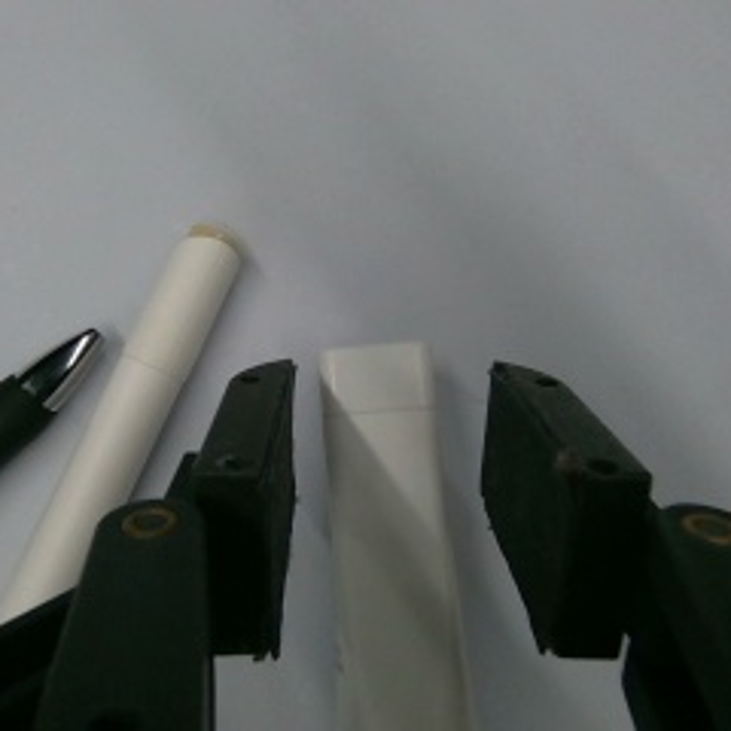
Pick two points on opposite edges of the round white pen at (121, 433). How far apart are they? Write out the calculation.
Physical size ≈ 1.3 cm
Edge pixels: (90, 417), (153, 449)
Size in pixels = √((153 − 90)² + (449 − 417)²) = 71 px
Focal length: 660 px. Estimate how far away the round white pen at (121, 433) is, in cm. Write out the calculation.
Distance = focal length × physical size ÷ size in pixels = 660 × 1.3 ÷ 71 = 12.1 cm
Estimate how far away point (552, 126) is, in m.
0.144
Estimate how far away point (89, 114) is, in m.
0.140
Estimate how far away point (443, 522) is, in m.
0.094
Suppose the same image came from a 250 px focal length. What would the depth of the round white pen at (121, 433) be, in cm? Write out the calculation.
Distance = focal length × physical size ÷ size in pixels = 250 × 1.3 ÷ 71 = 4.6 cm
